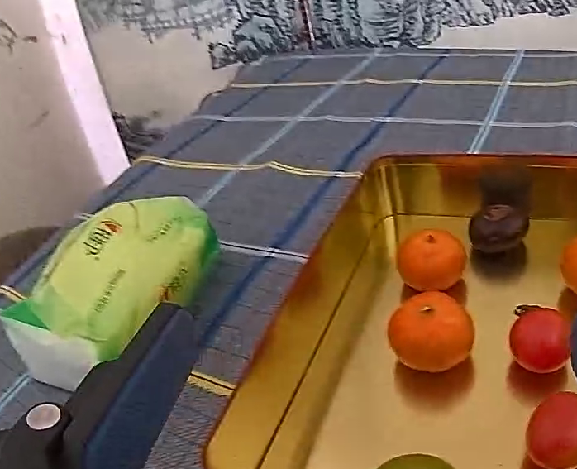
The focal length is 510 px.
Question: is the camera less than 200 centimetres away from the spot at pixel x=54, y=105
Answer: yep

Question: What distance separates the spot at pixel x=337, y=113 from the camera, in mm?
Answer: 535 millimetres

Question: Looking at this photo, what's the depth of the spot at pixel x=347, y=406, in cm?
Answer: 23.6 centimetres

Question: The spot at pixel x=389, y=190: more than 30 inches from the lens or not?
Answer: nope

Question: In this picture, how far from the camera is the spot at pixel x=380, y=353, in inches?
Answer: 10.2 inches

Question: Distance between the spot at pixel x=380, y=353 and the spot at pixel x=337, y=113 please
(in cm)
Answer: 33.7 centimetres

